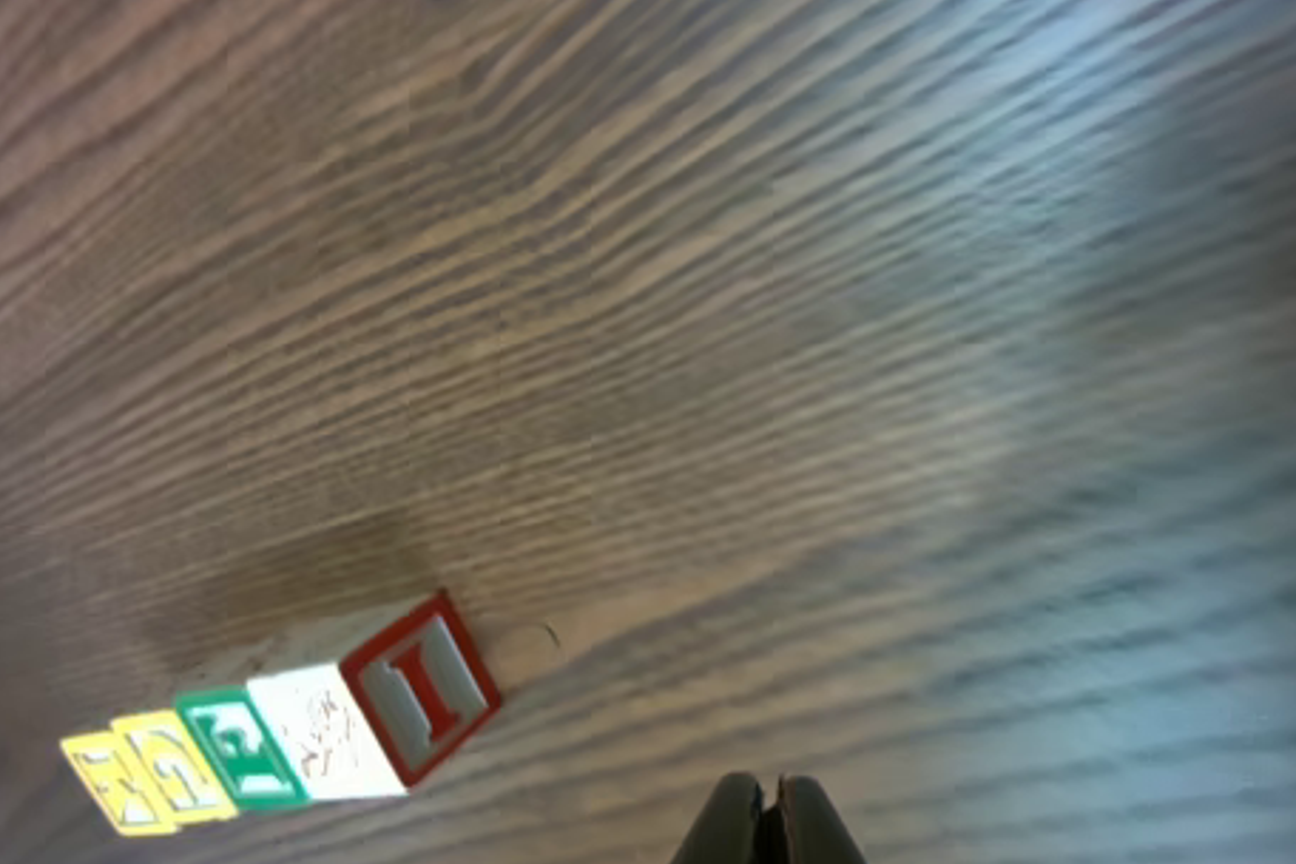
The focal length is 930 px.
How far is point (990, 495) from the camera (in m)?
0.14
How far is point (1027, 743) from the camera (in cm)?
14.9
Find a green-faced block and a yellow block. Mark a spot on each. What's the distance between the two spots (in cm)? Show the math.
Green-faced block: at (220, 714), depth ≈ 19.0 cm
Yellow block: at (157, 734), depth ≈ 20.5 cm
Difference across the image ≈ 2.5 cm
Depth difference = 20.5 − 19.0 = 1.5 cm
Straight-line distance = √(difference across the image² + depth difference²) = √(2.5² + 1.5²) = 2.9 cm
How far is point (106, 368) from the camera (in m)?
0.21
